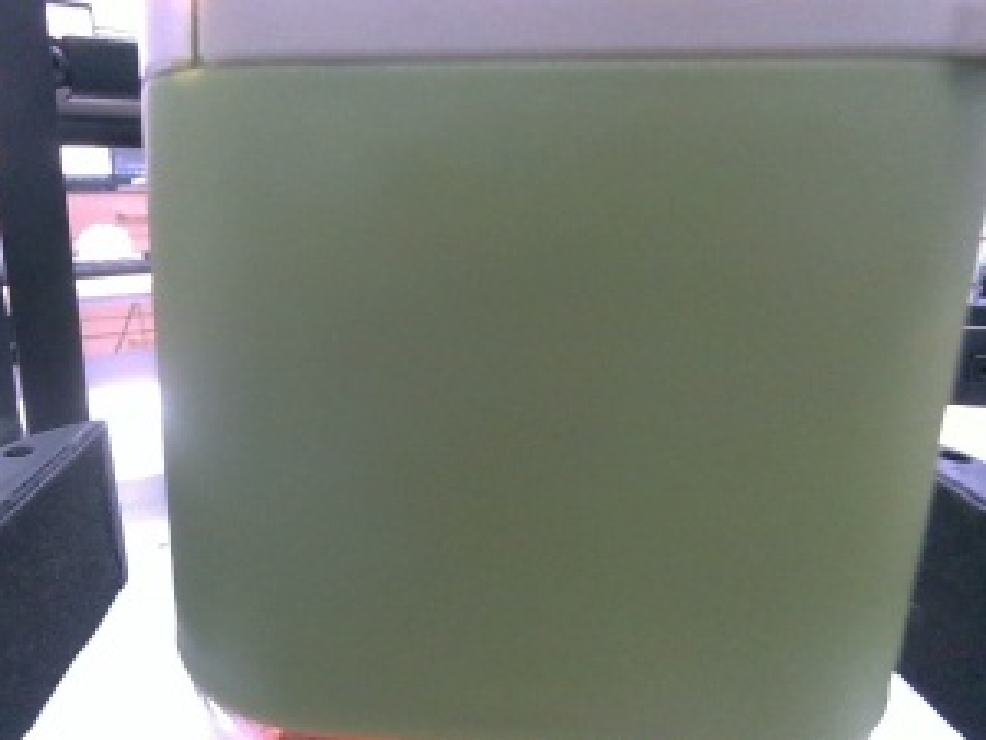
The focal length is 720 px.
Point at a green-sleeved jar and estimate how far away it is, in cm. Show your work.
Position in the image: (543, 409)
Opposite edges: (162, 381), (951, 381)
Apparent size = 951 − 162 = 789 px
True size ≈ 4.7 cm
Depth = focal length × true size ÷ apparent size = 720 × 4.7 ÷ 789 = 4.3 cm
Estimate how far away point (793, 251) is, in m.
0.036
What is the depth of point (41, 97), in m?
0.159
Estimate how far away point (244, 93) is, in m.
0.041
